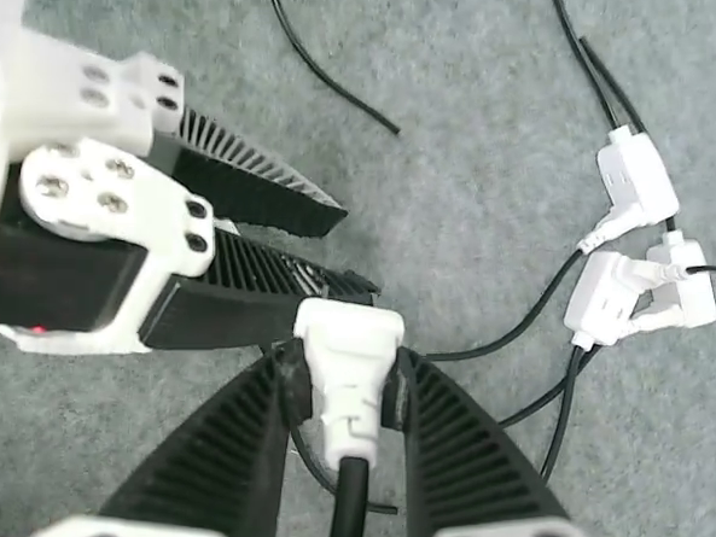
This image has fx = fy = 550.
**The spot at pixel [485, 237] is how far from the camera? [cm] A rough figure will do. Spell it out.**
Thirty-one centimetres

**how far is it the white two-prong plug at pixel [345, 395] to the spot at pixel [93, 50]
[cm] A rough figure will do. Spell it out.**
Twenty-one centimetres

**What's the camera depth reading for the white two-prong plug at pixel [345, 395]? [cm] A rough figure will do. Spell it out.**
Twelve centimetres

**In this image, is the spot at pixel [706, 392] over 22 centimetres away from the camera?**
Yes

